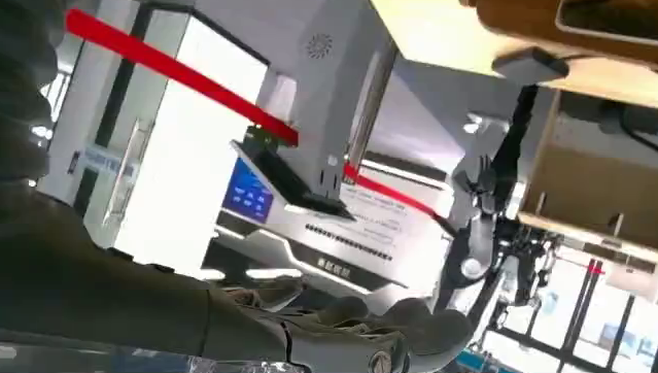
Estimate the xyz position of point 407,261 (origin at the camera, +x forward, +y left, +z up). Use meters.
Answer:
(7.483, -1.330, -1.264)

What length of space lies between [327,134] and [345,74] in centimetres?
20.6

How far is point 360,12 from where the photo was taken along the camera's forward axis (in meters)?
1.447

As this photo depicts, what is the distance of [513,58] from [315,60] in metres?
1.071

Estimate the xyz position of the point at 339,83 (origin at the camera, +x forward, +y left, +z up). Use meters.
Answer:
(1.449, -0.035, 0.331)

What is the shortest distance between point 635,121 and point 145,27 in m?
3.447

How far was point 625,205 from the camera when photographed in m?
2.404

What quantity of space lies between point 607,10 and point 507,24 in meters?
0.046

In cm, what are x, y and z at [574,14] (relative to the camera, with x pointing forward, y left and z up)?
(11.1, -6.3, 4.4)

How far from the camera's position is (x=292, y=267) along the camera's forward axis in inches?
335.37

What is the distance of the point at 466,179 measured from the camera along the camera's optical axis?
74.53 inches

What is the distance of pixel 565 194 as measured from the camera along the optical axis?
2460 millimetres

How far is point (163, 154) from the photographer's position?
330.1cm

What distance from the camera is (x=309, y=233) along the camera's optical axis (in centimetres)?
851.7

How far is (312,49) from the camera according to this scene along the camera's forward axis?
1494 mm

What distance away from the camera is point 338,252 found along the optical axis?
813.8cm
